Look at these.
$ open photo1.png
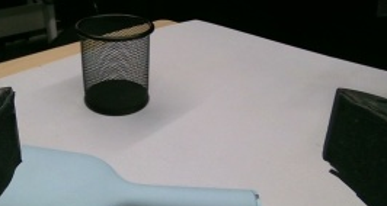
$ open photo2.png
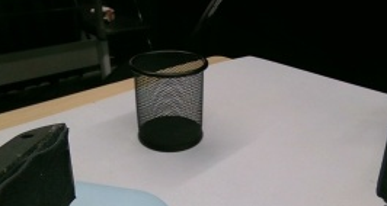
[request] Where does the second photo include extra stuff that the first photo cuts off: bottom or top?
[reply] top
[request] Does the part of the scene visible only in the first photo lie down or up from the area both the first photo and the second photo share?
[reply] down
